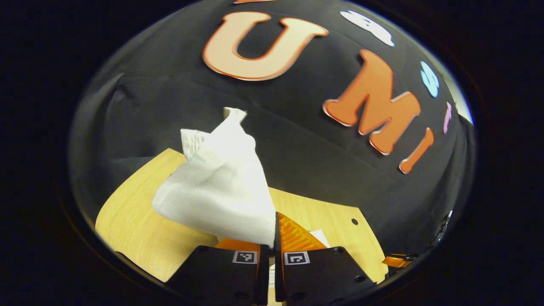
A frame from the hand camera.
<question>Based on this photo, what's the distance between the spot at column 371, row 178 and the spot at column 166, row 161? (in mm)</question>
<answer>970 millimeters.</answer>
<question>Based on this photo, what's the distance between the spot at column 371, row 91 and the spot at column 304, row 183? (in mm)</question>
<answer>501 millimeters.</answer>
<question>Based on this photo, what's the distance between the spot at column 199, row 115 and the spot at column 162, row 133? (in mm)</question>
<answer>231 millimeters.</answer>
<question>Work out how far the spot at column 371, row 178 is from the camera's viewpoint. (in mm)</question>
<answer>537 millimeters.</answer>
